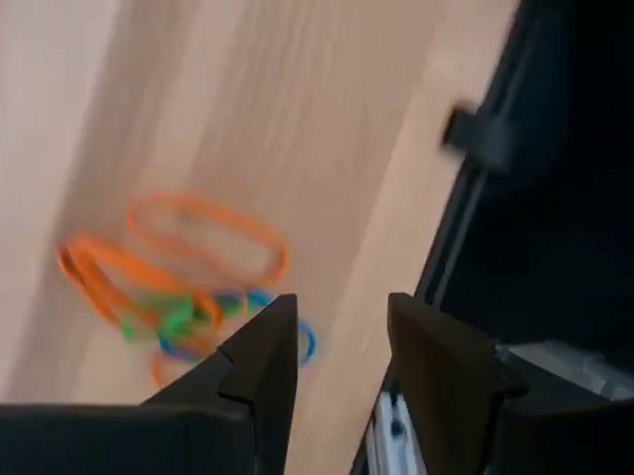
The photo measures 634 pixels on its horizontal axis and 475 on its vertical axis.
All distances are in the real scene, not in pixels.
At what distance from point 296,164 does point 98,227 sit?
0.093 meters

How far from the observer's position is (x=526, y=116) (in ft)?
0.838

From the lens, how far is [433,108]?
0.230 metres

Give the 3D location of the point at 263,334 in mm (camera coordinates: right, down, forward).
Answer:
(-10, 18, 79)

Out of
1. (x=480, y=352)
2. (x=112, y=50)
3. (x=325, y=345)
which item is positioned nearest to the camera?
(x=480, y=352)

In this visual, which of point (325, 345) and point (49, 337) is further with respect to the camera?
point (325, 345)

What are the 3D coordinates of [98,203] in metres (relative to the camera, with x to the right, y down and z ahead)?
(-0.092, -0.014, 0.176)

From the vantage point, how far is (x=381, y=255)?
234 mm

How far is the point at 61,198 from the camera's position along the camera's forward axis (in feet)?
0.560

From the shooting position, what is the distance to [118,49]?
17.0cm

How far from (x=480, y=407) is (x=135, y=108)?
170 millimetres

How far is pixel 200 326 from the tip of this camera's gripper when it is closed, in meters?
0.104

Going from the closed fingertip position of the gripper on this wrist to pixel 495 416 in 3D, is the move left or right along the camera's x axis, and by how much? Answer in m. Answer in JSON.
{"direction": "right", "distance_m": 0.019}

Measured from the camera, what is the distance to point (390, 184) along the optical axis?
228mm

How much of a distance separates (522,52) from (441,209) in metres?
0.100

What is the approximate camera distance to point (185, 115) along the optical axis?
18.4 cm

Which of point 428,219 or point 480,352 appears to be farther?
point 428,219

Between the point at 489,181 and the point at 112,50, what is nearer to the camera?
the point at 112,50

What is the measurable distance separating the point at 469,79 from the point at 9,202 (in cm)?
22.8

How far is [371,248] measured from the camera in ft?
0.757

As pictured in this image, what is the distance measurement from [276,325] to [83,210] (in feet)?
0.431

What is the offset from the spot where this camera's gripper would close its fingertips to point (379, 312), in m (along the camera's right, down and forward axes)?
(0.029, 0.021, 0.130)

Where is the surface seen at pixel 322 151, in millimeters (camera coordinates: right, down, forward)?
(3, -42, 210)

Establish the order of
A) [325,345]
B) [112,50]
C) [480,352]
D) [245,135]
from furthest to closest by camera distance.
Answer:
1. [325,345]
2. [245,135]
3. [112,50]
4. [480,352]

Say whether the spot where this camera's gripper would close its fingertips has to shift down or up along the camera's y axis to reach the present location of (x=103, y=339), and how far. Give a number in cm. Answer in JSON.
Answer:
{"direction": "down", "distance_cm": 2.6}

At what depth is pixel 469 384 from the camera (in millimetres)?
66

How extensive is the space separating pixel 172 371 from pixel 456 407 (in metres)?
0.163
